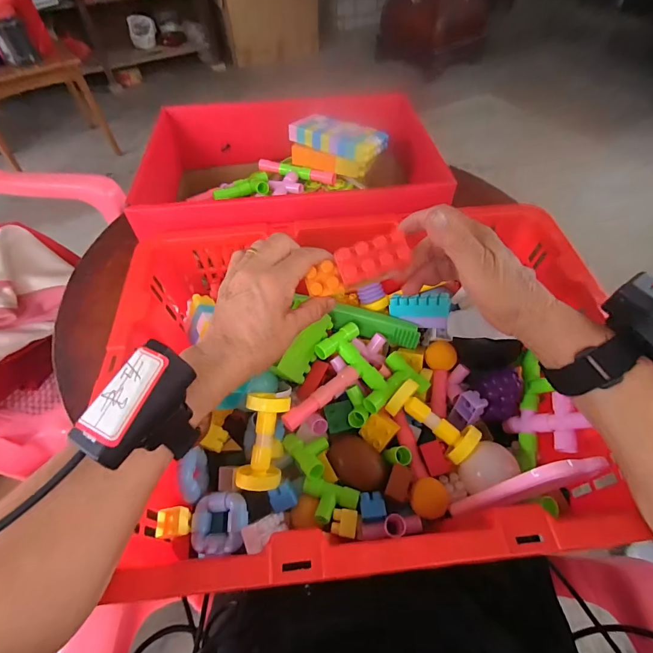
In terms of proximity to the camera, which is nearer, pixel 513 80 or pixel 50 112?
pixel 50 112

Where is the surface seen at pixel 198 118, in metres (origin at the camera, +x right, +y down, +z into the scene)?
(-0.201, -0.327, 0.597)

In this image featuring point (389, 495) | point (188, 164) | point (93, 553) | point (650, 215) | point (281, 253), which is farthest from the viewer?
point (650, 215)

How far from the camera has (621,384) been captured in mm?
247

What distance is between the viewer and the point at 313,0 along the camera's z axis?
1.984 meters

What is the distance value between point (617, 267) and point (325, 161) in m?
1.361

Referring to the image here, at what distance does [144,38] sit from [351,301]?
2249mm

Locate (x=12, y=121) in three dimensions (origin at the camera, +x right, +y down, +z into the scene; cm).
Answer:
(-142.6, -92.9, 172.2)

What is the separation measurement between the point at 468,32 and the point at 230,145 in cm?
209.1

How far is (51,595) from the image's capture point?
19.7 cm

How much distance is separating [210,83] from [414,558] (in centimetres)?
261.0

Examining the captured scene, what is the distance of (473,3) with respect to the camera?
6.287 ft

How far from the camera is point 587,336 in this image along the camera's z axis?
0.837ft

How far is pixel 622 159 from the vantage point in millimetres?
1479

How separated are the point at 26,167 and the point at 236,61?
123.0 centimetres

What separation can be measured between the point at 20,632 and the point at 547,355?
1.155 ft

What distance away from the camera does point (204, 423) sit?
1.264ft

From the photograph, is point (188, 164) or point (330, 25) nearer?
point (188, 164)

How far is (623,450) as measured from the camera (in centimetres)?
25.2

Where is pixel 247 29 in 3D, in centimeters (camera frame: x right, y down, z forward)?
(-42.2, -158.8, 203.1)

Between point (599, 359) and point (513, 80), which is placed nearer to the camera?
point (599, 359)

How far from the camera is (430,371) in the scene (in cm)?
45.0

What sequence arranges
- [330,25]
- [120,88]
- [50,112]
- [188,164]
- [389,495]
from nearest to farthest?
[389,495] → [188,164] → [50,112] → [120,88] → [330,25]
